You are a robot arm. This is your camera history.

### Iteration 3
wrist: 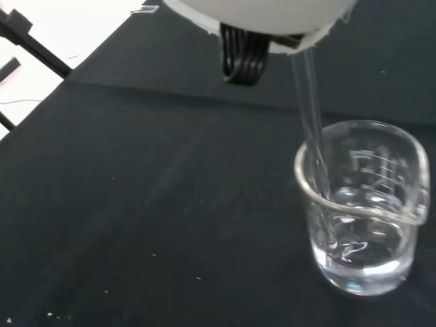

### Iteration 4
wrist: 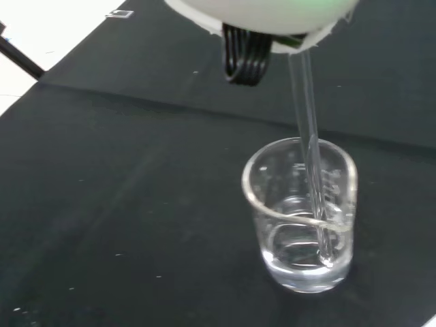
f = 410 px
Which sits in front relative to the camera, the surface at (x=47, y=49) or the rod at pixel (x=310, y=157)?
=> the rod at pixel (x=310, y=157)
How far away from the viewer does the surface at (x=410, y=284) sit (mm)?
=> 297 mm
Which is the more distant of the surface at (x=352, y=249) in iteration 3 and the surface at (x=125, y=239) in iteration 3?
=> the surface at (x=125, y=239) in iteration 3
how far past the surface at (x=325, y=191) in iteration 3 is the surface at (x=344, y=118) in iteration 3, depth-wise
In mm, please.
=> 113 mm
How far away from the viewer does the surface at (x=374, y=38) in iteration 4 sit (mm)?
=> 500 mm
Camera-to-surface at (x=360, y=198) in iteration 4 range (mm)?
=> 352 mm
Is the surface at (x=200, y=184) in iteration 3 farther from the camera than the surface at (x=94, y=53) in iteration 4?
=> no
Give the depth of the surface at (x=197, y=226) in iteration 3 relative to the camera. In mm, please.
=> 349 mm
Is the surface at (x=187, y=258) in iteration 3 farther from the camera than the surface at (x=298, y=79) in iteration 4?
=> no
